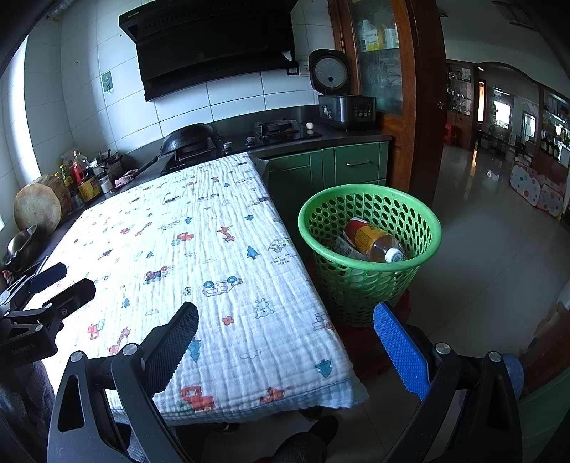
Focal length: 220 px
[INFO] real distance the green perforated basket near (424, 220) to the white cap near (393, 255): 12 cm
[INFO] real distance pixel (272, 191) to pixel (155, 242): 64 cm
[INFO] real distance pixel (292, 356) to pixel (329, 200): 36 cm
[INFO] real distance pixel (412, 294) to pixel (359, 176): 72 cm
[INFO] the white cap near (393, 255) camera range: 35 cm
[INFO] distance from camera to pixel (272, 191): 94 cm
